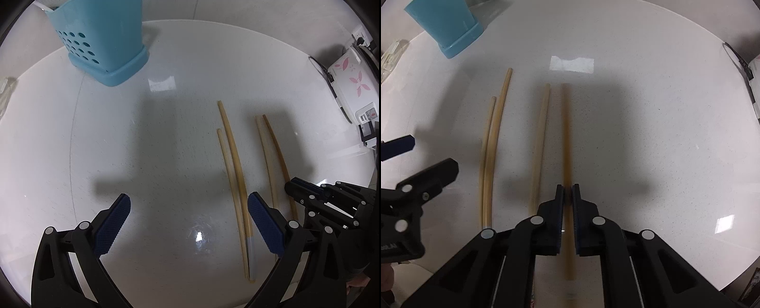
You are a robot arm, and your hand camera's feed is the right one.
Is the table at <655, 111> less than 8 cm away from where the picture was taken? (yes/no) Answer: no
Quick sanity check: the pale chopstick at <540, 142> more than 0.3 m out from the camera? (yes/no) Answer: no
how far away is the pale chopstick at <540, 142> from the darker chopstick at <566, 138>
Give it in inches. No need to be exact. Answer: 1 in
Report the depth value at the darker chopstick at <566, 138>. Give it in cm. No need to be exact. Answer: 14 cm
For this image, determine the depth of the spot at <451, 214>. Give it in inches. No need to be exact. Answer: 5 in
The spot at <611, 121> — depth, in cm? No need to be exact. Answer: 14 cm
